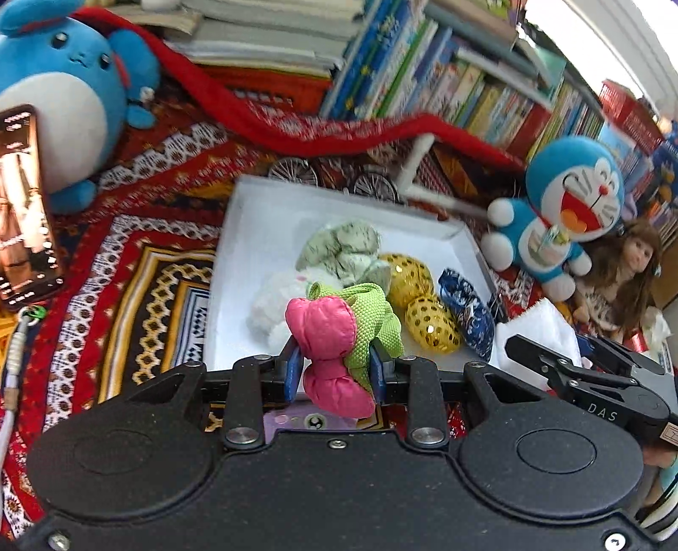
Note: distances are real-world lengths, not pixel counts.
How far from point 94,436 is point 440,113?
513 mm

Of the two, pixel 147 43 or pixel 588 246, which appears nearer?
pixel 147 43

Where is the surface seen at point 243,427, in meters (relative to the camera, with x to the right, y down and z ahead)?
(-0.021, 0.036, 0.063)

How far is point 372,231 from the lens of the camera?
0.282m

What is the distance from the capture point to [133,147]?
0.310 m

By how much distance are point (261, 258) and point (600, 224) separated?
1.502 feet

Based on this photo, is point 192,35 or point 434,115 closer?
point 192,35

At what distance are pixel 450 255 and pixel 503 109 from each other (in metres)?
0.276

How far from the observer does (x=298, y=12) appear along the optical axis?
25.1cm

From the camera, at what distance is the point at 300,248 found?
1.056 feet

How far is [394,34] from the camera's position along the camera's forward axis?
0.982 feet

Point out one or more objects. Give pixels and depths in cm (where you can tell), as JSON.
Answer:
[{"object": "pink bow", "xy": [339, 331], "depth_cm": 13.0}, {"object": "white fluffy toy", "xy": [271, 305], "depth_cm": 23.7}, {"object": "doll", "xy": [627, 271]}, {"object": "blue print pouch", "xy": [466, 314], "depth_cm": 27.0}, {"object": "white box", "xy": [254, 237], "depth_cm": 31.0}, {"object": "pale green scrunchie", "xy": [343, 250], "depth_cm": 28.7}]

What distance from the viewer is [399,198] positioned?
1.401ft

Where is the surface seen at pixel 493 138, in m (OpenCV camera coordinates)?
(0.270, -0.222, 0.466)

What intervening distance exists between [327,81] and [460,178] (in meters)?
0.273

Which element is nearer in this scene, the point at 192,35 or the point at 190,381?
the point at 190,381

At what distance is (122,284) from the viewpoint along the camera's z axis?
0.753ft

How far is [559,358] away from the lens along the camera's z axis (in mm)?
163
